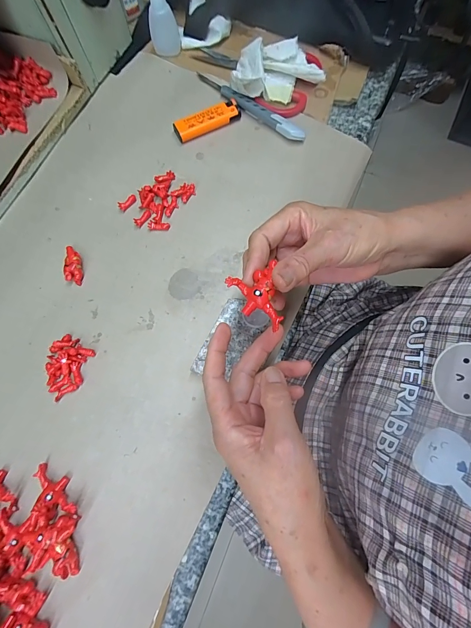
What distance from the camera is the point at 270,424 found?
19.6cm

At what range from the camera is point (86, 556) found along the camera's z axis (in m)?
0.267

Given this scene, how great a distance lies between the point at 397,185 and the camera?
1.264 metres

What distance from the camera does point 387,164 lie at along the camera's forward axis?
1.272 m

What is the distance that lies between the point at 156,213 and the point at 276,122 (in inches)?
6.98

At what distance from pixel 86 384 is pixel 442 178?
1.499 metres

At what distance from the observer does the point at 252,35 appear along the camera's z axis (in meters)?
0.409

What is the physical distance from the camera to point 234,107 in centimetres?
36.2

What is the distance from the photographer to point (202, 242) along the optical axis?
0.337 metres

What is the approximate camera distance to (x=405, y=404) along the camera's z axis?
0.679ft

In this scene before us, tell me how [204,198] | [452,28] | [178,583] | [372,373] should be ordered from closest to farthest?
[372,373], [178,583], [204,198], [452,28]

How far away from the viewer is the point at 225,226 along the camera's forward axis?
34.2cm

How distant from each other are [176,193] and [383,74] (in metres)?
0.328

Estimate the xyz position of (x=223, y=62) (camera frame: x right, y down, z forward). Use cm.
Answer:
(-1.6, -32.7, 39.5)

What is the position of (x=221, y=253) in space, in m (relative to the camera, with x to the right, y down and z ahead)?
(-0.015, -0.067, 0.335)

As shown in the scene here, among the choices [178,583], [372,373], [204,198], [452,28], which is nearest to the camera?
[372,373]

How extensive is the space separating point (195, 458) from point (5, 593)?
180 millimetres

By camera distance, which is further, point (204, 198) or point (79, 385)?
point (204, 198)

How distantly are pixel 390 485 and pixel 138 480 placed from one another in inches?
8.16

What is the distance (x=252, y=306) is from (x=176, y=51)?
39.9 centimetres

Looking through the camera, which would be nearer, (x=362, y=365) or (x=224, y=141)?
(x=362, y=365)

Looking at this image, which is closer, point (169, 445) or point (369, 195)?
point (169, 445)

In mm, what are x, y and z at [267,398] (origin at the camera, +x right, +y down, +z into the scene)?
(22, 58, 208)
